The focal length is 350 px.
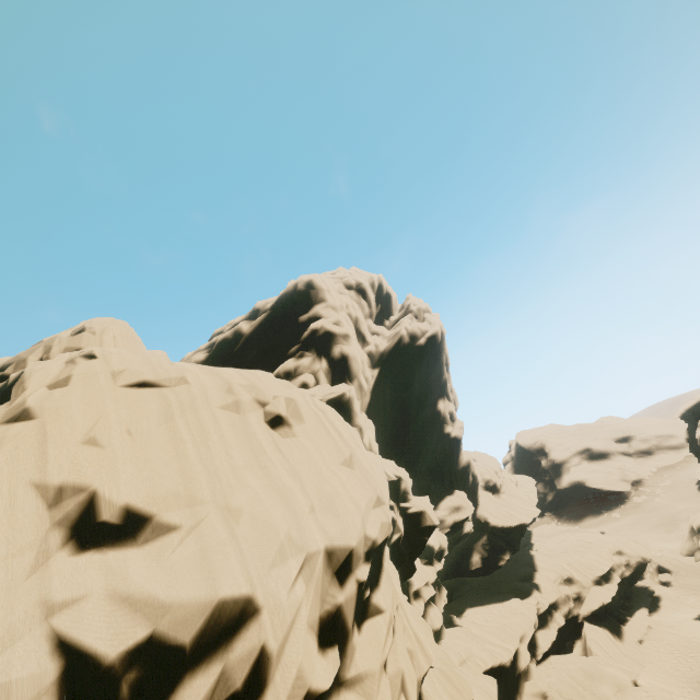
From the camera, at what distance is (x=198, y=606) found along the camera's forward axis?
6.44 meters

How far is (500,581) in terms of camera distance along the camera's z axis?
40875 millimetres

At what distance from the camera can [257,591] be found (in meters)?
6.86

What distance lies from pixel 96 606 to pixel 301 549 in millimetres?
3869

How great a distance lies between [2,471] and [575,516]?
9822 centimetres

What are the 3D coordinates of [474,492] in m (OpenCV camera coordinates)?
(15.71, 18.06, 44.28)

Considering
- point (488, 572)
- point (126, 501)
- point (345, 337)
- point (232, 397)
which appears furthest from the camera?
point (488, 572)

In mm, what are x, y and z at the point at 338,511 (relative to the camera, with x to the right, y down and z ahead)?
(-311, 4365, 9469)

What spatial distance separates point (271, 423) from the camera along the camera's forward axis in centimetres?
1227

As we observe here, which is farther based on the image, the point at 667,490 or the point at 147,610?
the point at 667,490

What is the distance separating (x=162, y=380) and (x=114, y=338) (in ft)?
39.6

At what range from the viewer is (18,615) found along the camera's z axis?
561 cm

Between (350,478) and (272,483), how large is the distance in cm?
262

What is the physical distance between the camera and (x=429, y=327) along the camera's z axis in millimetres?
39250

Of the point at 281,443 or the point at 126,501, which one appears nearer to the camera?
the point at 126,501

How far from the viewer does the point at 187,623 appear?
6.25m

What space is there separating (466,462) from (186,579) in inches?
1596

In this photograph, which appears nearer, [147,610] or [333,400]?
[147,610]

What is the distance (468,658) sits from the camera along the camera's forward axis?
24.6 meters

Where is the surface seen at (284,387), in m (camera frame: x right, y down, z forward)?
(-2.77, 1.60, 14.88)

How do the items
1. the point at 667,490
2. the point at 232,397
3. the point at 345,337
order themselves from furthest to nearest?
the point at 667,490 > the point at 345,337 > the point at 232,397

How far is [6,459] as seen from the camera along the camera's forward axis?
264 inches

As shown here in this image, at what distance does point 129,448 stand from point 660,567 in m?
64.4
